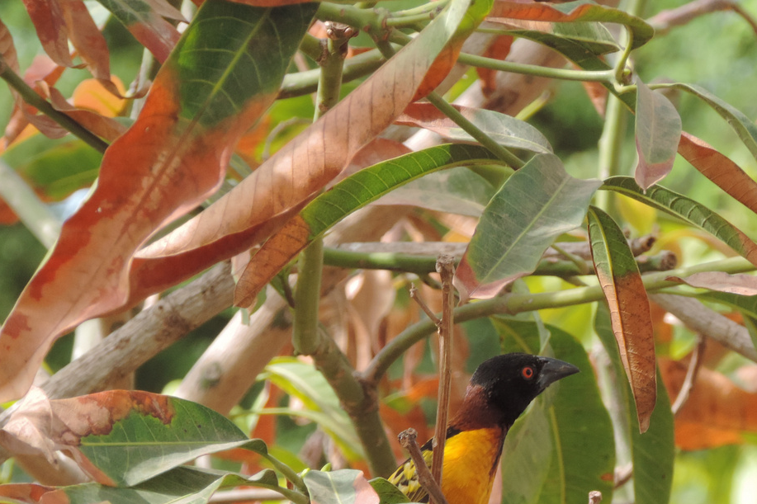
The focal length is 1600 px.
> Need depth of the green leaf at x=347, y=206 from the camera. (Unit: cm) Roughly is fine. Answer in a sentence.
From the viewpoint of this photo, the green leaf at x=347, y=206 is 55 cm away.
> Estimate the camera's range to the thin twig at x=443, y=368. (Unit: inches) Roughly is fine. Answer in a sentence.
Seen from the camera, the thin twig at x=443, y=368 lies at a depth of 21 in.
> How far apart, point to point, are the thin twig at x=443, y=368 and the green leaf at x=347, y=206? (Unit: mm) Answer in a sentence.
Between the thin twig at x=443, y=368 and the green leaf at x=347, y=206, the distance is 70 mm.
